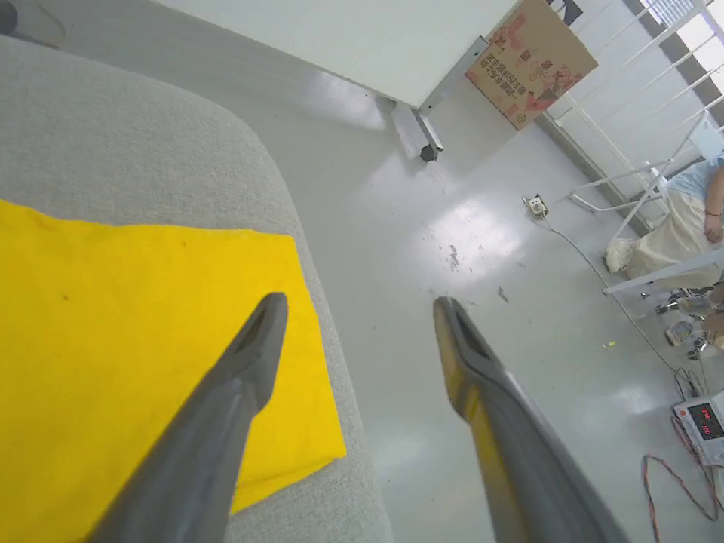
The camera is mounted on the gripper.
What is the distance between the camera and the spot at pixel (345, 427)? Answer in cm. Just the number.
21.2

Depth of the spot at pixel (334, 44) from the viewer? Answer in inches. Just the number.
38.4

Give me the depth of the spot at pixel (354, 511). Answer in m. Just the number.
0.188

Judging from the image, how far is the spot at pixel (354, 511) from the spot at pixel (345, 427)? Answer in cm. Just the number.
4.1

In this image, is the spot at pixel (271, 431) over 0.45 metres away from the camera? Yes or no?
no

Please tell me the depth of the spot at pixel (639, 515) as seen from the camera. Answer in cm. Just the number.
105.9

